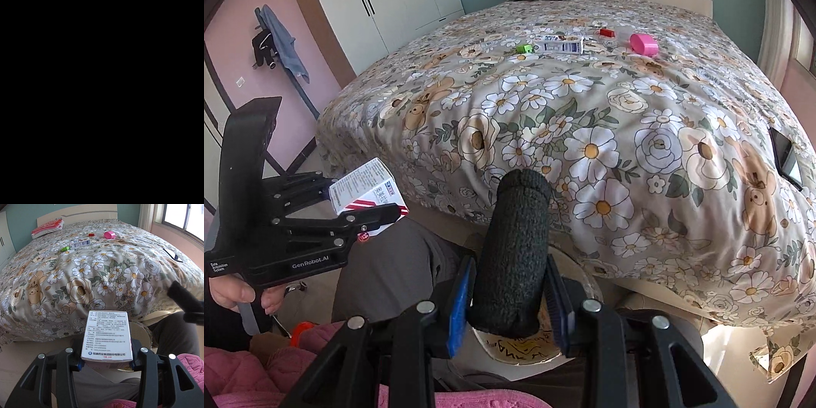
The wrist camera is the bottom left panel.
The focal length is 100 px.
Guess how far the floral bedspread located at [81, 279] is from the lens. 0.283 metres
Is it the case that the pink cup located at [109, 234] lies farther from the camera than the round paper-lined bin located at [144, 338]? yep
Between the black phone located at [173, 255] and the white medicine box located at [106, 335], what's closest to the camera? the white medicine box
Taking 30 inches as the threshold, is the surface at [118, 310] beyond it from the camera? nope
